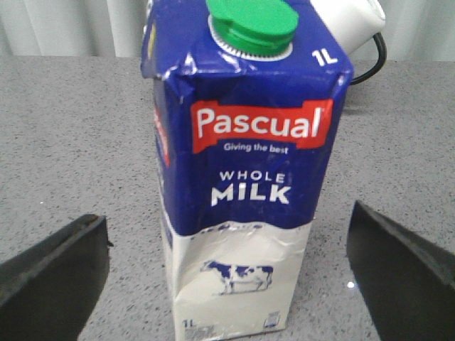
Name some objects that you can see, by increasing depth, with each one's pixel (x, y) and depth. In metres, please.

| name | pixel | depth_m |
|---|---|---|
| blue milk carton | [249, 95] | 0.124 |
| white cylindrical object | [352, 23] | 0.346 |

